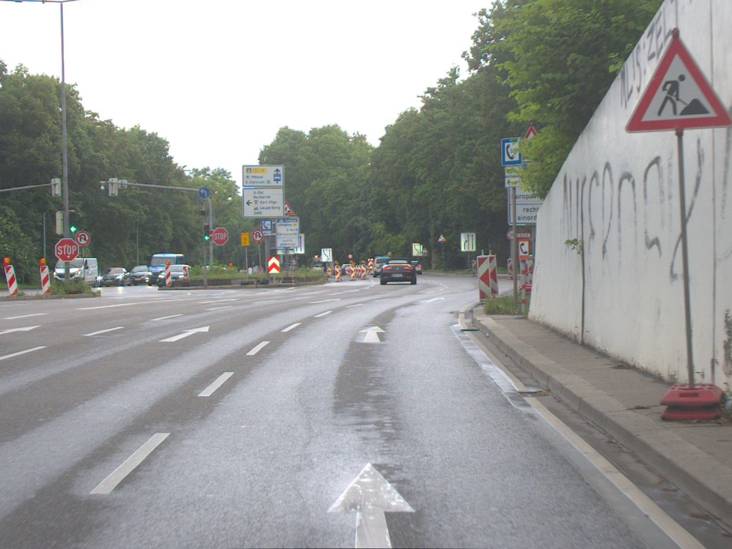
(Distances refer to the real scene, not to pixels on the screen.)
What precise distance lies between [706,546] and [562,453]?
3494 millimetres

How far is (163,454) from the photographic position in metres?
11.4

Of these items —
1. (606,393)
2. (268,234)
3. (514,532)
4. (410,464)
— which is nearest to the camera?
(514,532)

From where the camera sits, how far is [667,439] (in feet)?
36.2

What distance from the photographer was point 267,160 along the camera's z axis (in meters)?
78.7

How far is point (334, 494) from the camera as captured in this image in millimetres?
9553

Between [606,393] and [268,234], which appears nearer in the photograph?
[606,393]

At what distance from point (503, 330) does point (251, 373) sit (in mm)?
8339

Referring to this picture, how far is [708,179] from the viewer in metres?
13.7

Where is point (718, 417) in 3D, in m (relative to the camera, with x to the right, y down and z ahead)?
(2.65, 1.07, 11.82)

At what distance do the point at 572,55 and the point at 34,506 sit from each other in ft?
40.7

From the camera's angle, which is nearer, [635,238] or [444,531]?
[444,531]

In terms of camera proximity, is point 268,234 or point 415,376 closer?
point 415,376

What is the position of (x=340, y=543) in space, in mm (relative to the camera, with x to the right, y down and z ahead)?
(-128, 1361, 7975)

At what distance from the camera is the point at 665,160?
15652mm

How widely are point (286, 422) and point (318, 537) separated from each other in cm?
514

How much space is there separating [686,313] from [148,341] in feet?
36.8

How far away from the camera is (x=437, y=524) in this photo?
8.62 m

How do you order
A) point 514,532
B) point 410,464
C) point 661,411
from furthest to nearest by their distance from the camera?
point 661,411
point 410,464
point 514,532

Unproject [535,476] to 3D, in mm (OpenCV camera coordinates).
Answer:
(1117, 1325, 10379)

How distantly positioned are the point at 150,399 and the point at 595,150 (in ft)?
26.6

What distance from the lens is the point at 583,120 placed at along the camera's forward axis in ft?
69.9

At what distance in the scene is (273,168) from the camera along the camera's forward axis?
7876 centimetres
